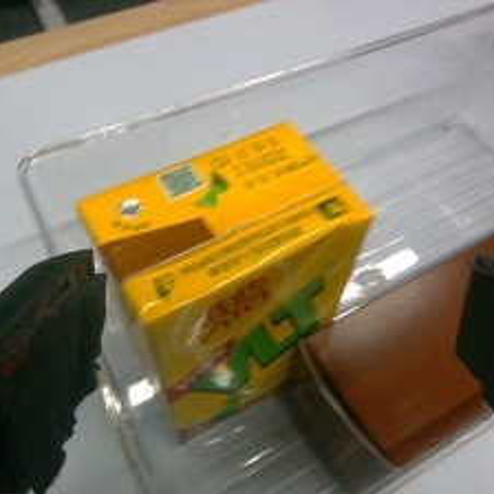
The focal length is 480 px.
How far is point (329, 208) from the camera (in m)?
0.117
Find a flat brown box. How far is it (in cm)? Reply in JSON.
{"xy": [433, 314], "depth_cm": 16.0}
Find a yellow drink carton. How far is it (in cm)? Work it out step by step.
Position in the image: (243, 276)
Endpoints: (131, 318), (369, 212)
Size in the image = √((369 - 131)² + (318 - 212)²) = 261 px
Actual size ≈ 6.2 cm
Distance from the camera = focal length · actual size / size in the image = 480 · 6.2 / 261 = 11.4 cm
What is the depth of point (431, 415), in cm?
14.1
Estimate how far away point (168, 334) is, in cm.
11.3
